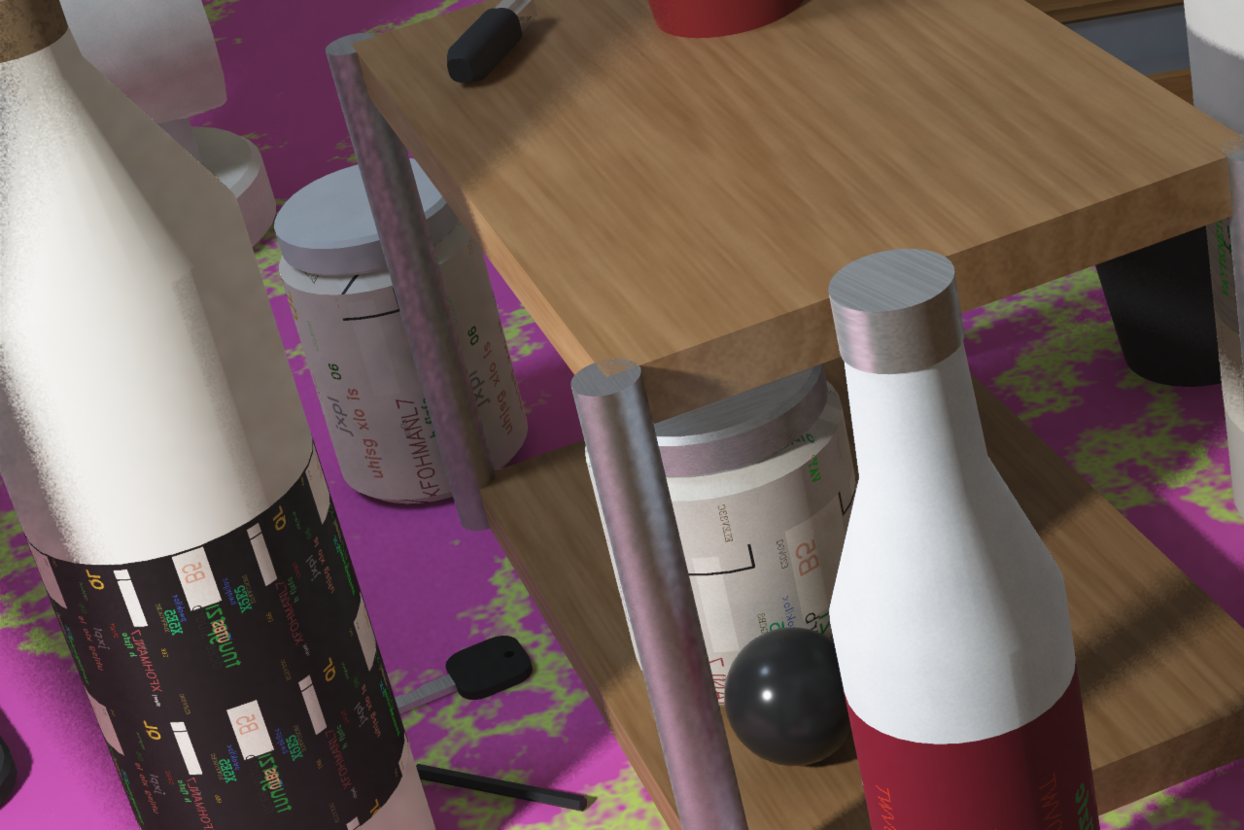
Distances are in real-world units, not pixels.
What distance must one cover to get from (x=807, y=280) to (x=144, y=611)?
0.21 m

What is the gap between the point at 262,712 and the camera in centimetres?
73.7

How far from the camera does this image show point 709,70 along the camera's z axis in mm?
799

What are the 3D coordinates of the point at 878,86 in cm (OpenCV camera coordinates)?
(7.7, -9.9, 76.2)

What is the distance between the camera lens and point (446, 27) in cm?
87.9

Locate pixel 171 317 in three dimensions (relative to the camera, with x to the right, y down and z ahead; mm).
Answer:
(-121, -26, 677)

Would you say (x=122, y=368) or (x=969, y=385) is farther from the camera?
(x=122, y=368)

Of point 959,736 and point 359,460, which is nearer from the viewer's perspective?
point 959,736

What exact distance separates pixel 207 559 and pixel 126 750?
0.264 feet

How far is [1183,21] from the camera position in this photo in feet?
8.04

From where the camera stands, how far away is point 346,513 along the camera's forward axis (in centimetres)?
100.9

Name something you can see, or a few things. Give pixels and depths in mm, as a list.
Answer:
- plug [489, 40]: 830 mm
- jar [375, 339]: 959 mm

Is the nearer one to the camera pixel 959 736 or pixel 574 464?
pixel 959 736

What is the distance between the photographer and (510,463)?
1.02 meters

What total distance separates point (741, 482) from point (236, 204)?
177mm

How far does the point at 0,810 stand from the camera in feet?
2.90

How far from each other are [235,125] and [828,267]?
773 mm

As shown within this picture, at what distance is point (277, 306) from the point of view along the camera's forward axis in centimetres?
118.2
